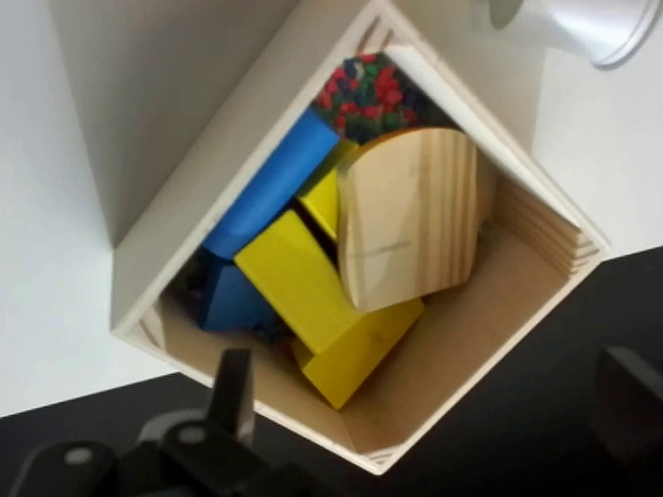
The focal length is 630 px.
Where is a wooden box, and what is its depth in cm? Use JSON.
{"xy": [543, 246], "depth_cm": 25.2}
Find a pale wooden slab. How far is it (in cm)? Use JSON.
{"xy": [410, 177], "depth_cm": 24.5}
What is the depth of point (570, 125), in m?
0.276
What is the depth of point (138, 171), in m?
0.241
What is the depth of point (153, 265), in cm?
20.6
